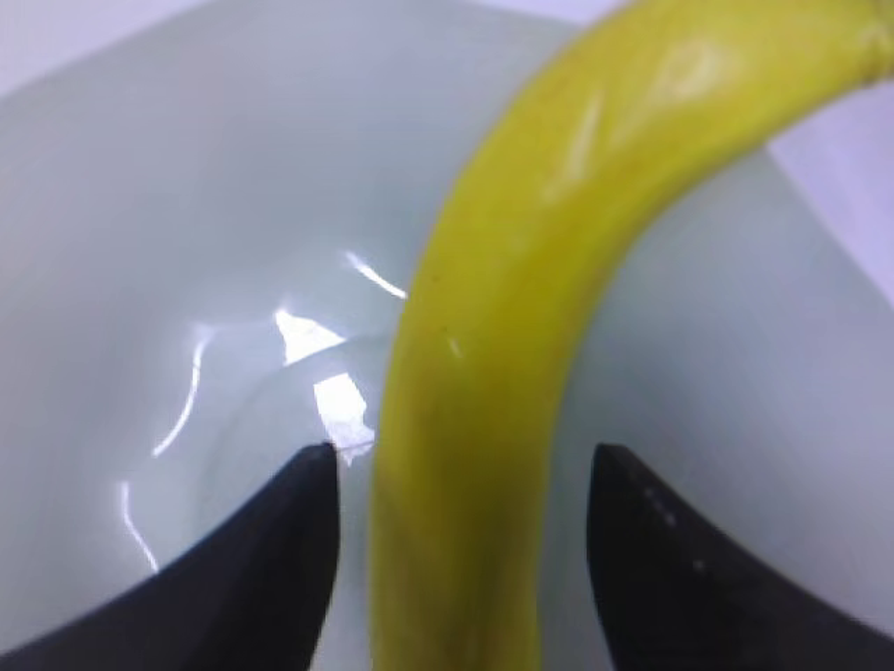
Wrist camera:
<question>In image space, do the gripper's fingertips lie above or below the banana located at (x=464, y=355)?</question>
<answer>below</answer>
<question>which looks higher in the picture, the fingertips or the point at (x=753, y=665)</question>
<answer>the fingertips</answer>
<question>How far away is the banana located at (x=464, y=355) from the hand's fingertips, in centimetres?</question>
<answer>4.3 centimetres</answer>
